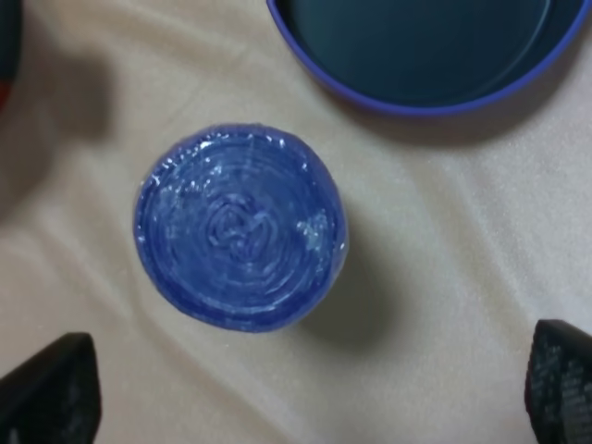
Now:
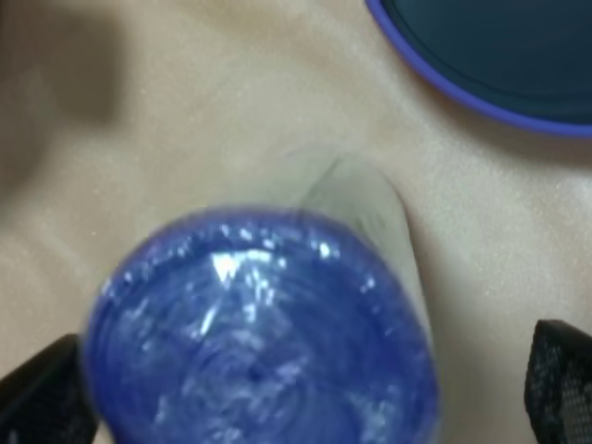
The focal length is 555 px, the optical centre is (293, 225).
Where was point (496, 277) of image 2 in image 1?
[396, 231]
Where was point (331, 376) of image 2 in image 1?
[285, 216]
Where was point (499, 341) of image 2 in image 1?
[404, 280]
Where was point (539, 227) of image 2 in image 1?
[420, 191]
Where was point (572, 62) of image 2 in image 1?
[426, 76]
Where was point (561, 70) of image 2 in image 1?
[420, 82]
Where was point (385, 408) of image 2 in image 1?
[316, 232]
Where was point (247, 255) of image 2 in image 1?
[232, 149]
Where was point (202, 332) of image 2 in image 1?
[209, 197]
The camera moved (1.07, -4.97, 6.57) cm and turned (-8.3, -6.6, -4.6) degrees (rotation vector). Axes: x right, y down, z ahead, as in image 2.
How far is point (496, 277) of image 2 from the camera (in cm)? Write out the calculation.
Same point in image 1: (396, 231)
Lens distortion: small
Corrected for the turn = (396, 231) rotated by (8.3, 6.6, 4.6) degrees = (467, 160)
Shift in y = 160 - 277 = -117 px
Pixels from centre = 160 - 225 = -65 px
Depth = (focal length × move down - pixels from centre × move ahead) / shift = (555 × (-4.97) - (-65) × 6.57) / (-117) = (-2758.35 - (-427.05)) / (-117) = -2331.3 / (-117) = 19.9 cm
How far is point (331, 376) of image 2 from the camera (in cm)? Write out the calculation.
Same point in image 1: (285, 216)
Lens distortion: small
Corrected for the turn = (285, 216) rotated by (8.3, 6.6, 4.6) degrees = (354, 137)
Shift in y = 137 - 376 = -239 px
Pixels from centre = 137 - 225 = -88 px
Depth = (focal length × move down - pixels from centre × move ahead) / shift = (555 × (-4.97) - (-88) × 6.57) / (-239) = (-2758.35 - (-578.16)) / (-239) = -2180.19 / (-239) = 9.1 cm
